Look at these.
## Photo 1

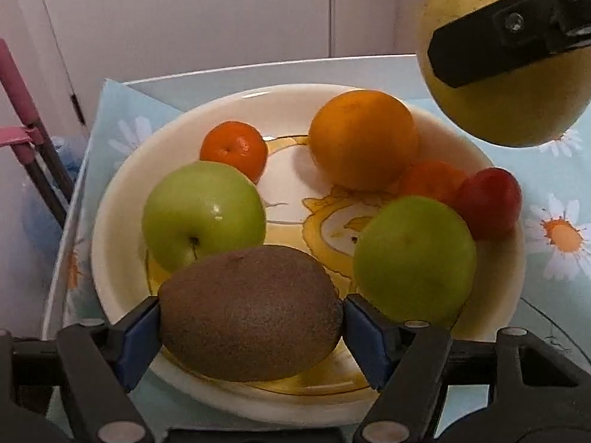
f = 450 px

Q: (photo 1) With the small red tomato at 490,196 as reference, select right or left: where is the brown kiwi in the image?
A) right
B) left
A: B
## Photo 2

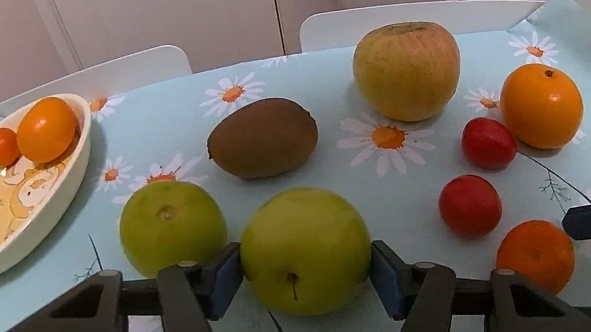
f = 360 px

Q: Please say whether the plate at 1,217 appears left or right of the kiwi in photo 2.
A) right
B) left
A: B
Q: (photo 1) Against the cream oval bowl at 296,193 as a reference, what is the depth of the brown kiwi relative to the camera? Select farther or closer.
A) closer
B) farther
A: A
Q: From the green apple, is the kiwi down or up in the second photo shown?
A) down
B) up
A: B
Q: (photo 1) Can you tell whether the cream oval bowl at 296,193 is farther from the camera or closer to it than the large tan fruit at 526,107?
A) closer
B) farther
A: B
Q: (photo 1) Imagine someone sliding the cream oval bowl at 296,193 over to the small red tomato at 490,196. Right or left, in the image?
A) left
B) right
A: B
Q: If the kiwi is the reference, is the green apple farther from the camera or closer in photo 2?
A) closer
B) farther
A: A
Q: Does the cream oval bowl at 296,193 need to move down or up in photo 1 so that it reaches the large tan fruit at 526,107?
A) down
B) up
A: B
